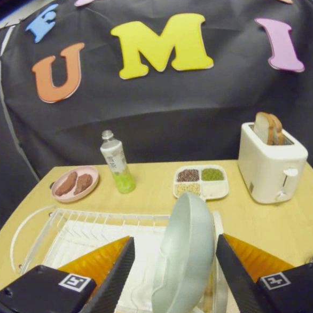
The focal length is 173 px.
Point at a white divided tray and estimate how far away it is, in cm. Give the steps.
Pixel: (201, 181)
Edges: (173, 182), (228, 182)
Size in pixels = 228 − 173 = 55 px
Physical size ≈ 17.8 cm
Distance = focal length × physical size / size in pixels = 173 × 17.8 / 55 = 56.0 cm
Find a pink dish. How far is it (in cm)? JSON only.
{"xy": [74, 183], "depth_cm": 57.2}
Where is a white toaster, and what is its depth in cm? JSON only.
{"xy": [271, 165], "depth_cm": 35.0}
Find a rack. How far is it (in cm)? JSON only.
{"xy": [81, 231], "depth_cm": 37.9}
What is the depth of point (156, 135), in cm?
67.0
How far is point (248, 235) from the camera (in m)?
0.36
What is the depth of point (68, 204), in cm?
49.2
